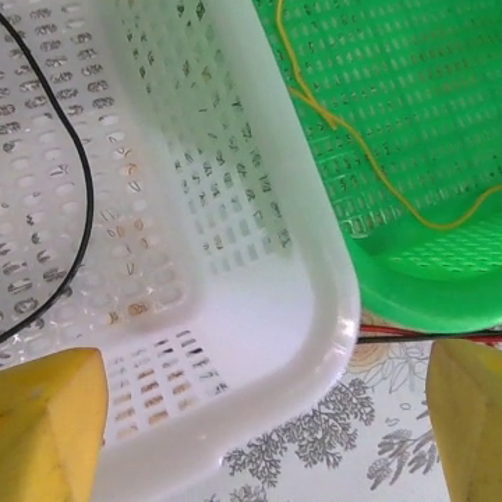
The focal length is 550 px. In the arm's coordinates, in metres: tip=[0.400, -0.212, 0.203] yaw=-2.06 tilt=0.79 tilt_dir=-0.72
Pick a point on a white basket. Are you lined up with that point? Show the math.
White basket: at (214, 296)
Spot straight below the gripper: (194, 358)
Error right in the image ≈ 0.014 m
Error up in the image ≈ 0.028 m
Image right, in the arm's axes = (cos(yaw), sin(yaw)) = (cos(-2.06), sin(-2.06)) = (-0.470, -0.883)
Image up, in the arm's axes = (-sin(yaw), cos(yaw)) = (0.883, -0.470)
Move = error right × image right + error up × image up = 0.014 × (-0.470, -0.883) + 0.028 × (0.883, -0.470) = (0.018, -0.026) m
Goal = tip + move = (0.400, -0.212) + (0.018, -0.026) = (0.418, -0.238) m
Length of the move = √(0.018² + (-0.026)²) = 0.032 m
Lined up (within 0.02 m)? 0.032 ≥ 0.02, so no
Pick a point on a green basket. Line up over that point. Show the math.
Green basket: at (492, 56)
Spot straight below the gripper: (194, 358)
Error right in the image ≈ 0.190 m
Error up in the image ≈ 0.178 m
Image right, in the arm's axes = (cos(yaw), sin(yaw)) = (cos(-2.06), sin(-2.06)) = (-0.470, -0.883)
Image up, in the arm's axes = (-sin(yaw), cos(yaw)) = (0.883, -0.470)
Move = error right × image right + error up × image up = 0.190 × (-0.470, -0.883) + 0.178 × (0.883, -0.470) = (0.068, -0.251) m
Goal = tip + move = (0.400, -0.212) + (0.068, -0.251) = (0.468, -0.463) m
Length of the move = √(0.068² + (-0.251)²) = 0.260 m
Already lined up (within 0.02 m)? 0.260 ≥ 0.02, so no
